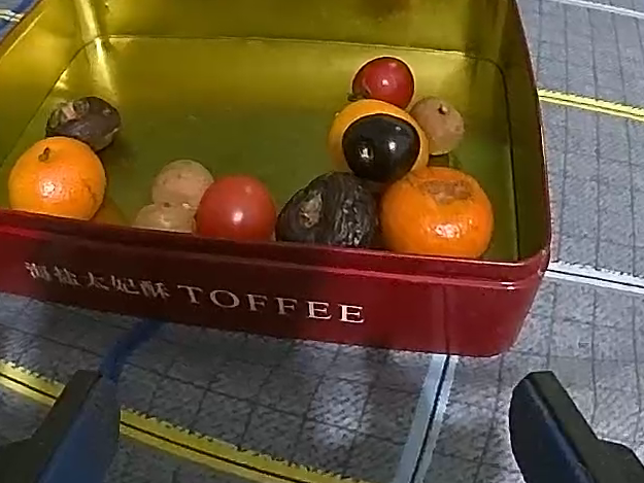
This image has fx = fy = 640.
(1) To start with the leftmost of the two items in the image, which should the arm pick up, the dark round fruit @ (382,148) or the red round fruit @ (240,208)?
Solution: The red round fruit.
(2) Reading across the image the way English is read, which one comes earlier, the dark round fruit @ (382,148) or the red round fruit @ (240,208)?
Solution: The red round fruit.
